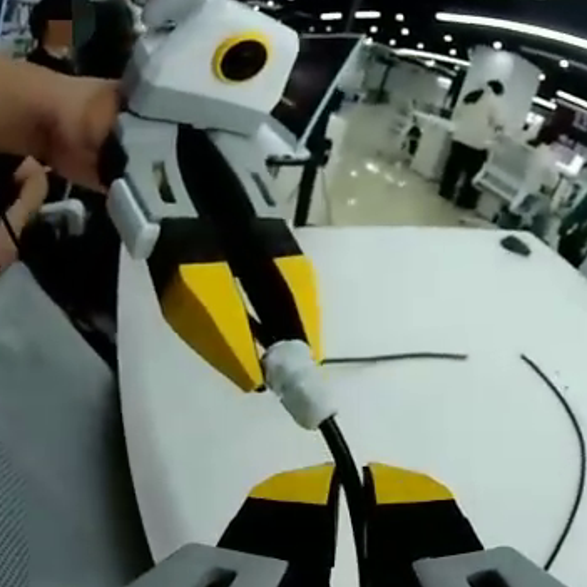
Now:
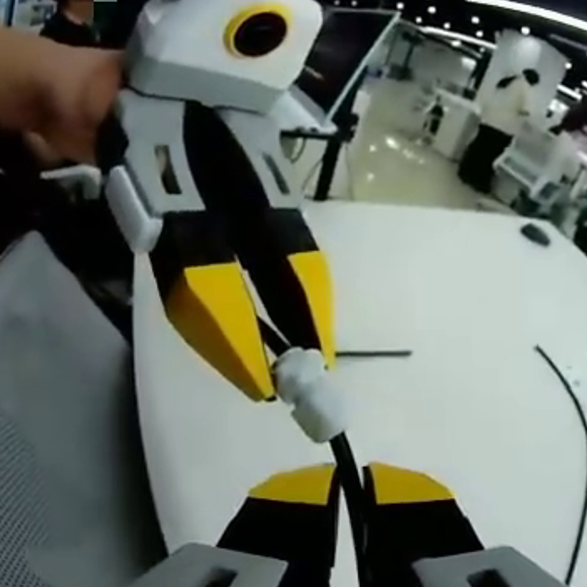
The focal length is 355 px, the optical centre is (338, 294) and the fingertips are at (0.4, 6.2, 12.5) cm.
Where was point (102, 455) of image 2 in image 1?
[91, 479]
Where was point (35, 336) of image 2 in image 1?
[24, 363]
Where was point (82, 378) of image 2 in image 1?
[69, 407]
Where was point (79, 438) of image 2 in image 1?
[67, 463]
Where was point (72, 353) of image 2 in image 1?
[60, 381]
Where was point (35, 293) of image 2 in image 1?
[23, 320]
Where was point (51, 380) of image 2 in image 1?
[38, 406]
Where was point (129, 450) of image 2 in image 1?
[116, 478]
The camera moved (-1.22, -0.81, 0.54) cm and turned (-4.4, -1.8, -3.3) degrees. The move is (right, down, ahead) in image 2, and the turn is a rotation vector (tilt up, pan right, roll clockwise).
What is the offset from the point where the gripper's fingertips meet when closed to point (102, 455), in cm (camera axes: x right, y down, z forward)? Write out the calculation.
Match in image 1: (91, 479)
Lens distortion: too large to triangulate
Estimated depth ~ 23.5 cm
Right of the camera ~ -20.5 cm
Down from the camera ~ 14.0 cm
From the fingertips = (right, down, depth) - fingertips = (-20.5, 14.0, 23.5) - (0.4, 6.2, 12.5) = (-20.9, 7.8, 11.0) cm
Between the fingers? no
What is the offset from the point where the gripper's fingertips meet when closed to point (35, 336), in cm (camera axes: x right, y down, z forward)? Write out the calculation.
Match in image 1: (24, 363)
Lens distortion: too large to triangulate
Estimated depth ~ 20.2 cm
Right of the camera ~ -23.8 cm
Down from the camera ~ 3.4 cm
From the fingertips = (right, down, depth) - fingertips = (-23.8, 3.4, 20.2) - (0.4, 6.2, 12.5) = (-24.2, -2.8, 7.7) cm
Between the fingers? no
